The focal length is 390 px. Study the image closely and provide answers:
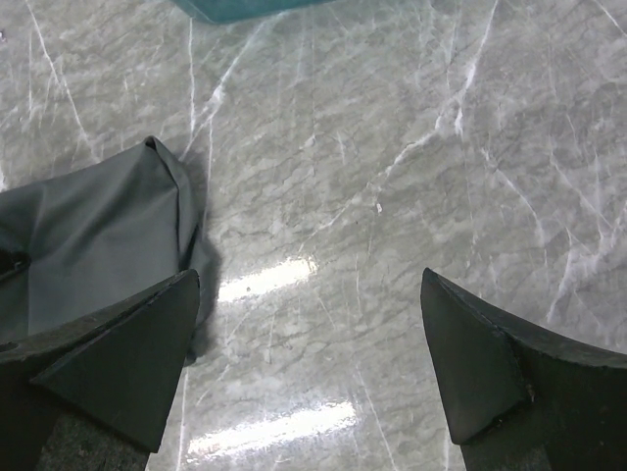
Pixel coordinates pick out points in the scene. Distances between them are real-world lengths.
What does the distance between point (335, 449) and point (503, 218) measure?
8.57 inches

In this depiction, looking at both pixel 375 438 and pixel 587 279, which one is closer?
pixel 587 279

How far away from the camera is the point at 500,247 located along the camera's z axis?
0.28 m

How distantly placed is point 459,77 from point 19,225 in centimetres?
42.1

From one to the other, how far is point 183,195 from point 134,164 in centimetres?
4.6

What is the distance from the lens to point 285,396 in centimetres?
30.9

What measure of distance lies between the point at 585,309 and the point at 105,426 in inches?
11.62

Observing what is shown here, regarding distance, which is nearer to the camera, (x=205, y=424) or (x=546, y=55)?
(x=546, y=55)

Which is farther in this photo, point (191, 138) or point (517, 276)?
point (191, 138)

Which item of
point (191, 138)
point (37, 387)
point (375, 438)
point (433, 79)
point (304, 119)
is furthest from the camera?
point (191, 138)

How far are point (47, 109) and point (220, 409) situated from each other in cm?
35.9

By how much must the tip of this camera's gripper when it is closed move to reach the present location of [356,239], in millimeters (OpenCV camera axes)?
(34, -13, 162)

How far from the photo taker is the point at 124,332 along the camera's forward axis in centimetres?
9.5

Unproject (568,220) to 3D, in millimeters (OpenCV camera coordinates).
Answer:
(179, -9, 276)

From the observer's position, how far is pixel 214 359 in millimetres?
328

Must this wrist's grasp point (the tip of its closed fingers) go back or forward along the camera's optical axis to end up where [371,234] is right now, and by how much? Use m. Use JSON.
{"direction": "forward", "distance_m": 0.159}

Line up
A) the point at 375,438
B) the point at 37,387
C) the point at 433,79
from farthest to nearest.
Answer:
1. the point at 433,79
2. the point at 375,438
3. the point at 37,387

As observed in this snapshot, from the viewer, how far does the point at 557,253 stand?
0.903 ft

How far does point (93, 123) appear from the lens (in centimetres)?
38.9

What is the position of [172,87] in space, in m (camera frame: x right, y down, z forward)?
(-0.144, -0.141, 0.371)

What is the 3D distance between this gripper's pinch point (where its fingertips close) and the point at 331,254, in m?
0.17

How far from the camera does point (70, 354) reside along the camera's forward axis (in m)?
0.07

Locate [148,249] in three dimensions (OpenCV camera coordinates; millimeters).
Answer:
(-151, 14, 336)

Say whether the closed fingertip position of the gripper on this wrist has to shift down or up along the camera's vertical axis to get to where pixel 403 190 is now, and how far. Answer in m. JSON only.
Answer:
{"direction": "up", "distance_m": 0.052}

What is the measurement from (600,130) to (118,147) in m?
0.42

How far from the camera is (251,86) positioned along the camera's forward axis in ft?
1.15

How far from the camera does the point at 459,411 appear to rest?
10.7 cm
